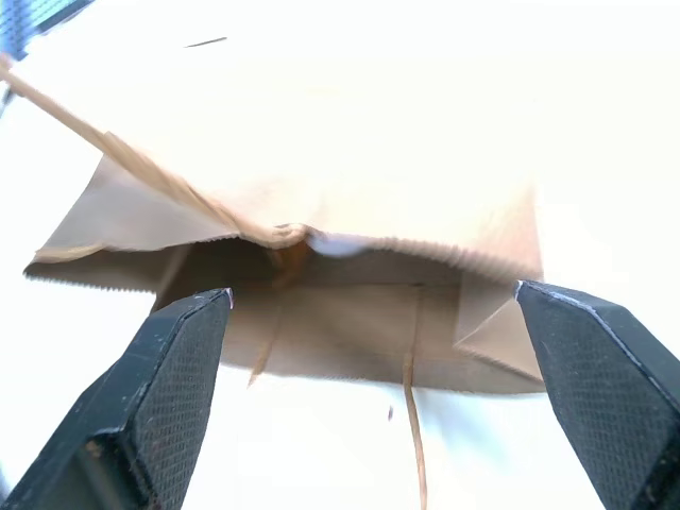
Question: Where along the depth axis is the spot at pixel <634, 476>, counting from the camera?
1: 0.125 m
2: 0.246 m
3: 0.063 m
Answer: 3

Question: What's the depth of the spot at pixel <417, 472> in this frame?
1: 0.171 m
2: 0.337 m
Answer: 1

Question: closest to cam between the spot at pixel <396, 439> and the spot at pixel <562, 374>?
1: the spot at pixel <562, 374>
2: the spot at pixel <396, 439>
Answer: 1

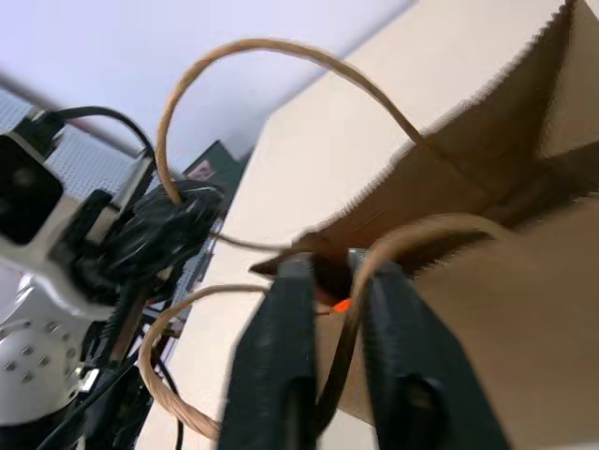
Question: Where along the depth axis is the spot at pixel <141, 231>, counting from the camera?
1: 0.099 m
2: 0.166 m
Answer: 2

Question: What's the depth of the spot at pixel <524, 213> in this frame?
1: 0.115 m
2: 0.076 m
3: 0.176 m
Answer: 3

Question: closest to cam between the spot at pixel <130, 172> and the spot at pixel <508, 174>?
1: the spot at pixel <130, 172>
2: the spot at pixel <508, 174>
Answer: 2

